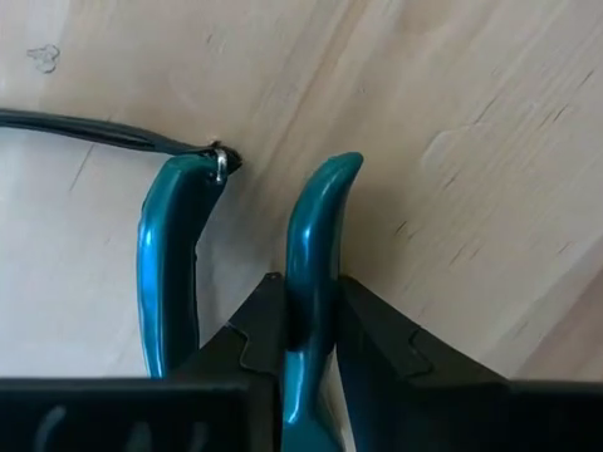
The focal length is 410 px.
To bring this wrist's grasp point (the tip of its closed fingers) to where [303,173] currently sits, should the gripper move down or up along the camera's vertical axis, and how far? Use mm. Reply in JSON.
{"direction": "up", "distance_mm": 32}

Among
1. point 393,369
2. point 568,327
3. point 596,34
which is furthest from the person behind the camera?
point 568,327

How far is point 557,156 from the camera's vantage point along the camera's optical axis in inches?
3.69

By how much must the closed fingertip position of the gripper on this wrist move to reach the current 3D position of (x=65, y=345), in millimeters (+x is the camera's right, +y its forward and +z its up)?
(-72, 6, -16)

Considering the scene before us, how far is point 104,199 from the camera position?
10.0cm

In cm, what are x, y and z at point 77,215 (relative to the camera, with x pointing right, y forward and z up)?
(-5.8, 10.1, 0.3)

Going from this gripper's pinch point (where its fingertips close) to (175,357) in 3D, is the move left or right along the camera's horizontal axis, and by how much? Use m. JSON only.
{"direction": "left", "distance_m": 0.032}

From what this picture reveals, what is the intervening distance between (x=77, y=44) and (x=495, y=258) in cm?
11.0

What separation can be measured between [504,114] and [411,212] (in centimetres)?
2.8

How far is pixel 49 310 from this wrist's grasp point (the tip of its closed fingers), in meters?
0.075

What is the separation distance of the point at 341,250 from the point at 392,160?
2.5 cm

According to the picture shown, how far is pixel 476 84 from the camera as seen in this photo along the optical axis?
89mm

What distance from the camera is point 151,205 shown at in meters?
0.085

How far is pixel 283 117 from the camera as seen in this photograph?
92mm

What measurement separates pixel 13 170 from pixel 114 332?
0.052 metres

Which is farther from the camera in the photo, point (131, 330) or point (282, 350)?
point (131, 330)

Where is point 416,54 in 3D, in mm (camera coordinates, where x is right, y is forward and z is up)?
(24, 87, 36)

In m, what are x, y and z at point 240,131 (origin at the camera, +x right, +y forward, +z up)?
(-0.014, 0.093, 0.022)

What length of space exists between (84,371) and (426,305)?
102 mm

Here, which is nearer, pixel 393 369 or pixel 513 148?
pixel 393 369

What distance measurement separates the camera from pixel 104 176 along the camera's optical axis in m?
0.098

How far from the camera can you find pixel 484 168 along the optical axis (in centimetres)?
9.5

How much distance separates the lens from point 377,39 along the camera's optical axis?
0.283 ft

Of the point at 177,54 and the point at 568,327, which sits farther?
the point at 568,327

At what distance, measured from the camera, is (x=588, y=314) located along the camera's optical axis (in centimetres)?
10.7

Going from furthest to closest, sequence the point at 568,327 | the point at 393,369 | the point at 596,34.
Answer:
the point at 568,327 > the point at 596,34 > the point at 393,369

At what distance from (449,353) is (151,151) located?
7.5 centimetres
